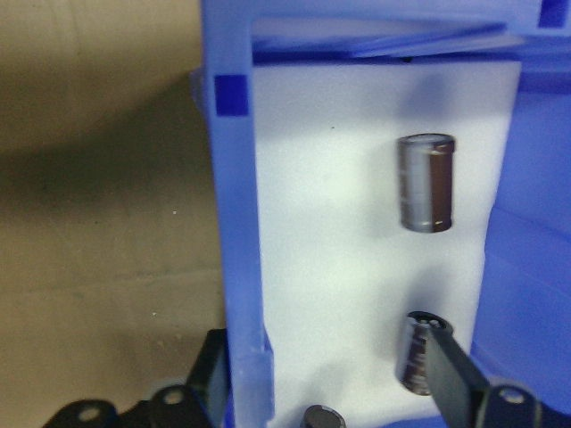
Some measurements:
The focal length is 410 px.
Q: what is distance of pixel <18, 187> to the camera
[cm] Tell me briefly.
A: That's 25.0 cm.
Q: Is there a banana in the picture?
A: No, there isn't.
Q: Is pixel <440, 240> nearer to the point the photo was taken from than pixel <227, 402>? (Y/N)
A: N
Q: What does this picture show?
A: It shows a blue plastic bin with a white lining and a few dark cylindrical objects in it, on a brown surface, with black gripper fingers at the bottom edge.
Q: Which is nearer to us in this shot, the cylinder located at <415, 352> or pixel <454, 379>? Tell me briefly.
A: Pretty sure it's pixel <454, 379>.
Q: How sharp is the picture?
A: It is a bit soft and grainy, with slight blur.
Q: Pixel <136, 331> — depth in cm? Tell me briefly.
A: It's 29.0 cm away.
